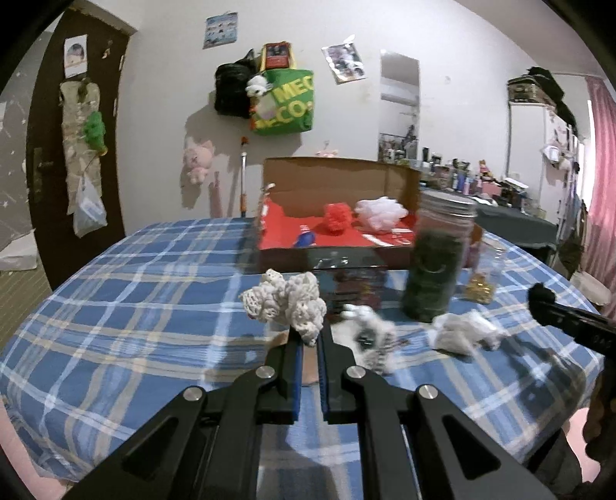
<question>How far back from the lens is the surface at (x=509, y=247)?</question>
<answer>43.3 cm.</answer>
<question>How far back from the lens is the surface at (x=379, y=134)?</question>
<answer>127.6 cm.</answer>
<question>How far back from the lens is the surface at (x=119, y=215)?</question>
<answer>123.8 cm.</answer>
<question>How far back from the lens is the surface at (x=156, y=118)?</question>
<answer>104.0 cm.</answer>
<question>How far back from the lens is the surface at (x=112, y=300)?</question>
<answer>21.7 cm.</answer>
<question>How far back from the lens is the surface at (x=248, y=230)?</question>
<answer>44.8 cm.</answer>
